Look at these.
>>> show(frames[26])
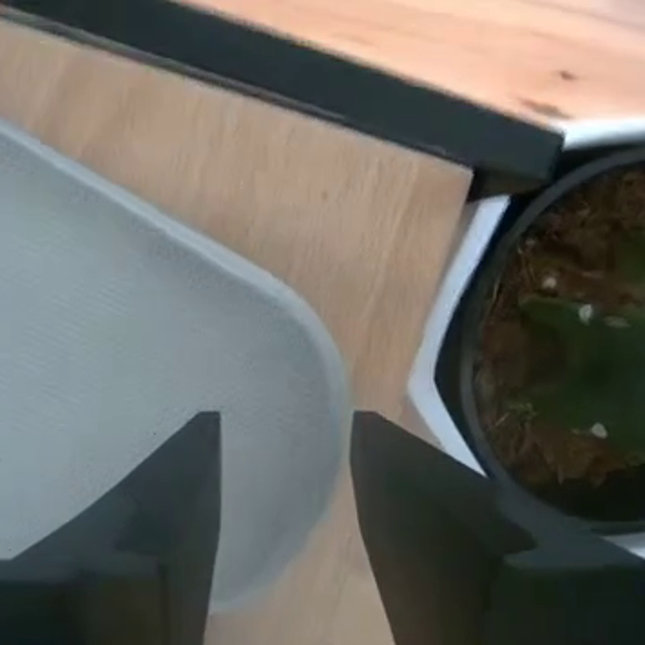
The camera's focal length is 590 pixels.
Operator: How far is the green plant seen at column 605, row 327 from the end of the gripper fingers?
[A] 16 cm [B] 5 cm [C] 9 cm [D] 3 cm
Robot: C
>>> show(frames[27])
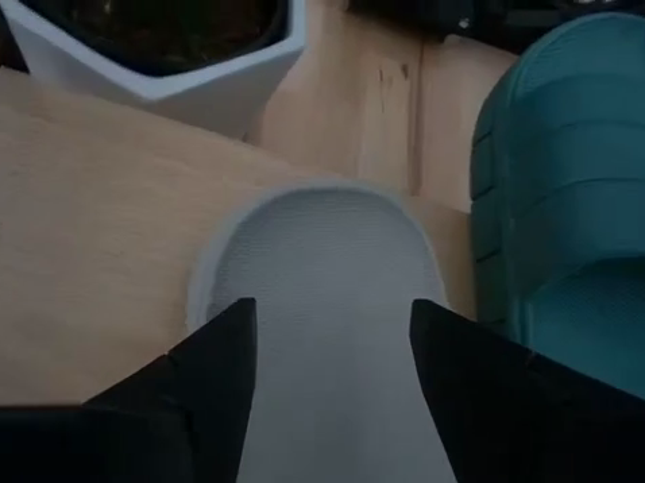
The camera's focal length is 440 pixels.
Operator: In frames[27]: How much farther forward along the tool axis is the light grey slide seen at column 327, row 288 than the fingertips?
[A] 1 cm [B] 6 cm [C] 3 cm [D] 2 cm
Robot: C
